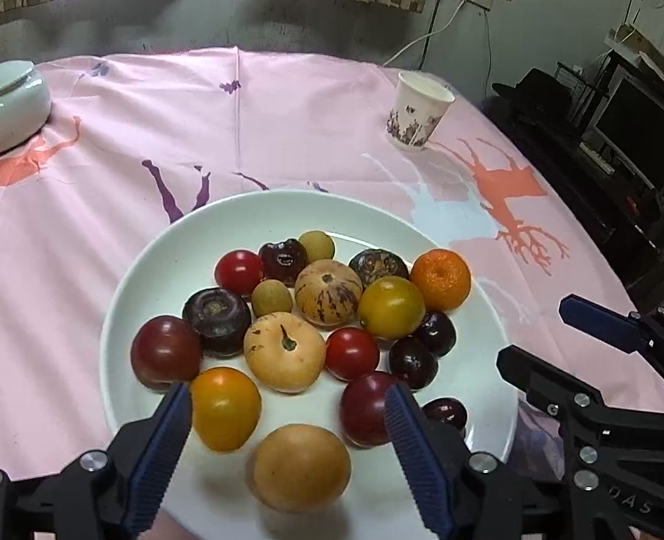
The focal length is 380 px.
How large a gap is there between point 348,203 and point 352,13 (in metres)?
0.944

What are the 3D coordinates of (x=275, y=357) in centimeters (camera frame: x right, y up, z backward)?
(-2.9, -4.6, -19.2)

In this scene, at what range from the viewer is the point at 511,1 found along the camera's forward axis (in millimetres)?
952

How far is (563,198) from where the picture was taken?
37.37 inches

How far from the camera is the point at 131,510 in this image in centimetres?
5.8

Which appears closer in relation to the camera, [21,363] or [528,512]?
[528,512]

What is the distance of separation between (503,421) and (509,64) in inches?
54.09

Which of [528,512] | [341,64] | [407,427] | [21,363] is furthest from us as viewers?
[341,64]

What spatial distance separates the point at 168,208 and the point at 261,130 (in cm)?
16.3

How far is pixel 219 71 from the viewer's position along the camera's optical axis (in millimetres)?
472

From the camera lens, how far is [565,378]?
0.129 metres

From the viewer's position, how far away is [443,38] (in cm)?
102.5

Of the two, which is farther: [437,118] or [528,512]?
[437,118]

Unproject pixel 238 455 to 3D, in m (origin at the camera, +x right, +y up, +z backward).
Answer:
(-0.048, -0.098, -0.179)

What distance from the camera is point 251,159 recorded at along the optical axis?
1.186ft

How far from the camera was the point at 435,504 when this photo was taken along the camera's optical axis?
72 millimetres

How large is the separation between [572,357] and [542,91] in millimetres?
1094

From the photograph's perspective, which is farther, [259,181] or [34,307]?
[259,181]

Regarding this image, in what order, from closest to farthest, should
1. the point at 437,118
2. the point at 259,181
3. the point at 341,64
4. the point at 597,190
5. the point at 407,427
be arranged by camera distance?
the point at 407,427 < the point at 259,181 < the point at 437,118 < the point at 341,64 < the point at 597,190

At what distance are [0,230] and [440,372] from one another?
0.370 metres

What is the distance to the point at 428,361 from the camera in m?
0.220

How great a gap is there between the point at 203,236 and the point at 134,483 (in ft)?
0.650

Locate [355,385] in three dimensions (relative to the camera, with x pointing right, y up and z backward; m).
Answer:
(0.013, -0.060, -0.192)
